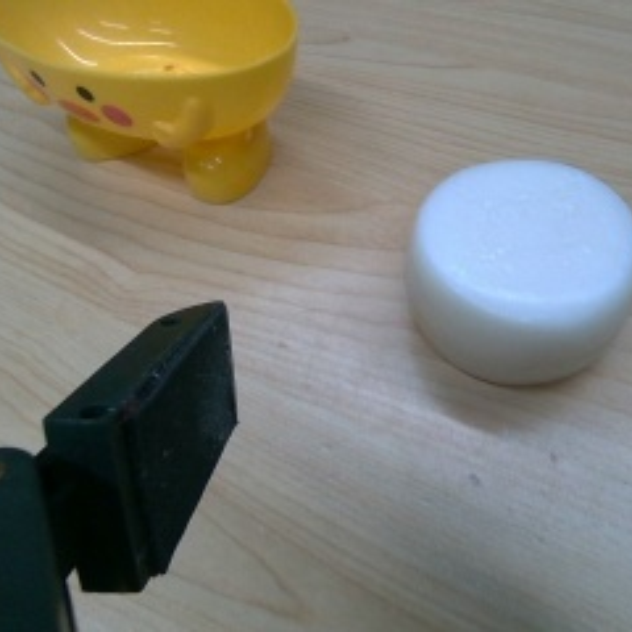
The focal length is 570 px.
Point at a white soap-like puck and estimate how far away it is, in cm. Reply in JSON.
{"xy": [525, 267], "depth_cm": 14.8}
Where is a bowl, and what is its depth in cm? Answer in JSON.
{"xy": [156, 53], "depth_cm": 22.9}
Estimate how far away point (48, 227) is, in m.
0.213
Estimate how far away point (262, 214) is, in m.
0.214
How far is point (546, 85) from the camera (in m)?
0.255
